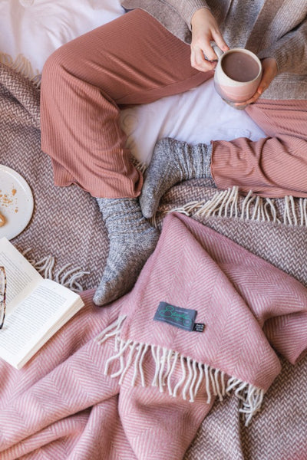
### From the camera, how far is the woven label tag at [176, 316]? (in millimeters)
1469

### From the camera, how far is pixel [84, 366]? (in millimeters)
1450

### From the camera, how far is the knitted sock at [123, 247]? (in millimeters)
1591

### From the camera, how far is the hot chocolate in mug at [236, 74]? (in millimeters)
1330

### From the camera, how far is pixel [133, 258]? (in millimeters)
1572

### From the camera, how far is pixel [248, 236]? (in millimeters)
1584

